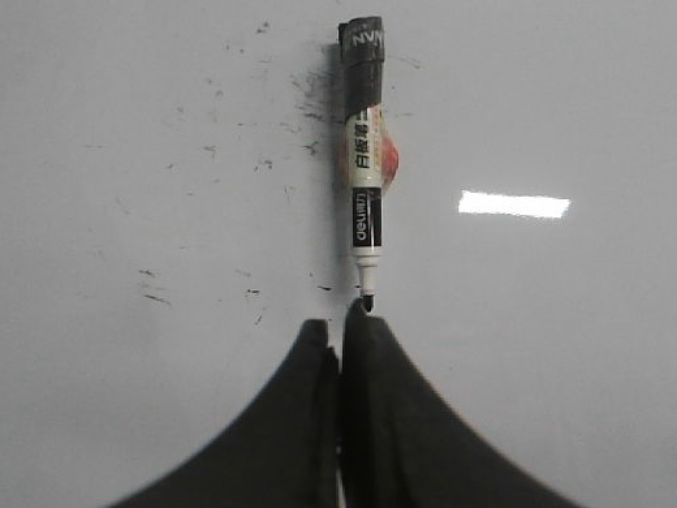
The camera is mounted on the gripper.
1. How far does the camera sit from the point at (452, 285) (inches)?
13.3 inches.
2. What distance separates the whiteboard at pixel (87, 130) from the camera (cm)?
32.5 centimeters.
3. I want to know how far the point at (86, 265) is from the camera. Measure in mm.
329 millimeters.
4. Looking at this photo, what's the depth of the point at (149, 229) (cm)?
32.9 centimeters.
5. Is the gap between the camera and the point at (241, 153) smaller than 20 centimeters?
No.
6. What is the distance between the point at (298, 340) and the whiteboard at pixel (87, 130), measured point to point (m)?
0.260 meters.
